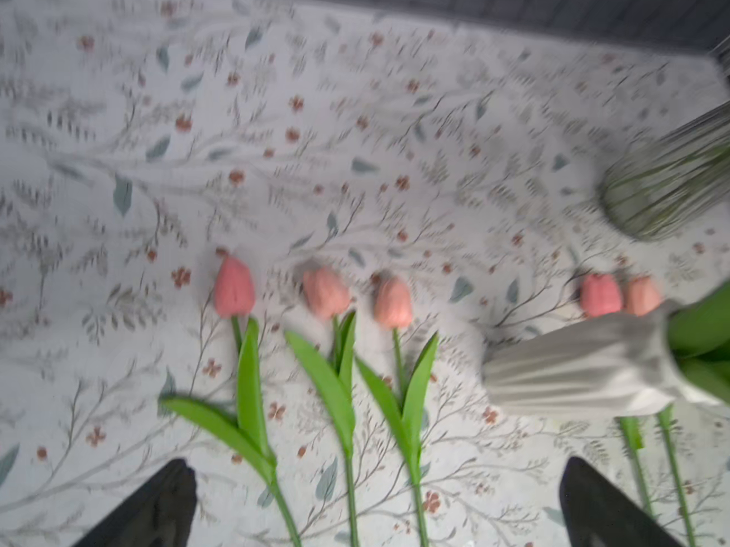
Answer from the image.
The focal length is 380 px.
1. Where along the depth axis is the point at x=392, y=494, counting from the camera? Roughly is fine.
31 cm
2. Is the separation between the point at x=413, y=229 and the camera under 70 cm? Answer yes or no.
yes
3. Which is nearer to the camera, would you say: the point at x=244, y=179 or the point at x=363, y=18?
the point at x=244, y=179
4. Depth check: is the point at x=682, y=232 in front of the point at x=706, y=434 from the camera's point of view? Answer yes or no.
no
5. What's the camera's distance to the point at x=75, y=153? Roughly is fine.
34 cm
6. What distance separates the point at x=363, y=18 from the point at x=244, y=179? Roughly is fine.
27 cm
